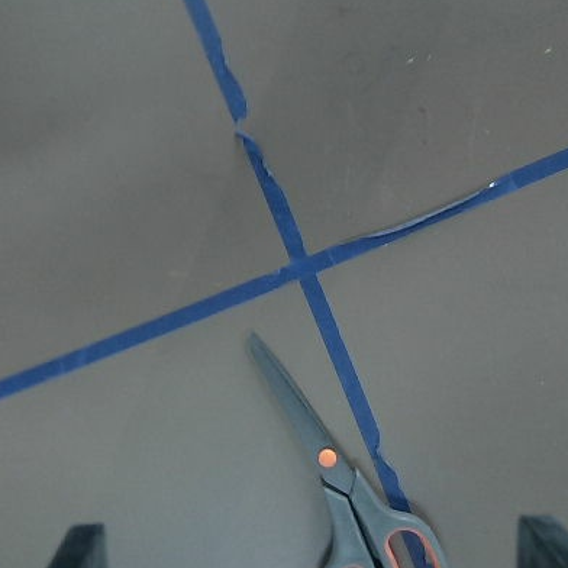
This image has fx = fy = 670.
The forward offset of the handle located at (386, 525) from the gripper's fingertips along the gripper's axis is 20 centimetres.
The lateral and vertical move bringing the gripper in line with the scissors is 5 centimetres right and 12 centimetres down.
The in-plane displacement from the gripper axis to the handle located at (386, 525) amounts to 6 centimetres right and 9 centimetres down.
